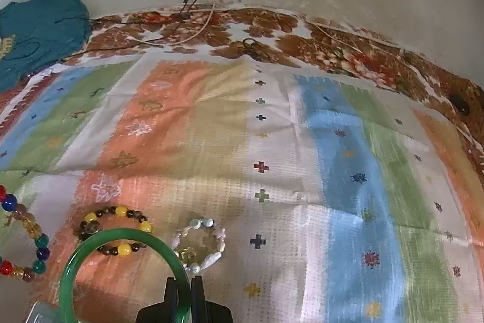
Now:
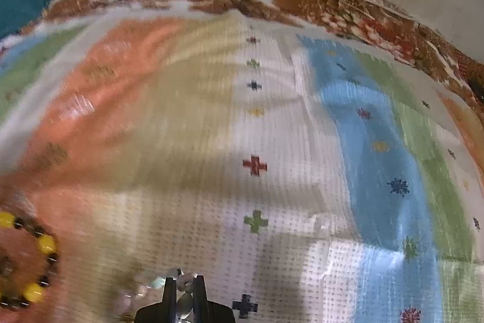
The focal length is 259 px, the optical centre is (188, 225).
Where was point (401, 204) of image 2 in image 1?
[359, 188]
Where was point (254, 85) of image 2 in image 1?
[261, 117]
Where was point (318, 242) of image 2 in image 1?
[299, 205]
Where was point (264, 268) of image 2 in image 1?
[268, 220]
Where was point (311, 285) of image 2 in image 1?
[297, 229]
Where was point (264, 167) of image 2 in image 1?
[267, 168]
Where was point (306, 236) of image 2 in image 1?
[292, 203]
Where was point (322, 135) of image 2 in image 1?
[305, 149]
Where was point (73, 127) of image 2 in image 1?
[138, 141]
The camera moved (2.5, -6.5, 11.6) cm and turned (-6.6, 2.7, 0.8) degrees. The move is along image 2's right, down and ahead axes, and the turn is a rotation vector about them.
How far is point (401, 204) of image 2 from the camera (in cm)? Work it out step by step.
In image 1: (359, 188)
Lens distortion: too large to triangulate
Depth by eye ≈ 17.1 cm
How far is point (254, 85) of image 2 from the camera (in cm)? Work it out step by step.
In image 1: (261, 117)
Lens distortion: too large to triangulate
Depth by eye ≈ 24.5 cm
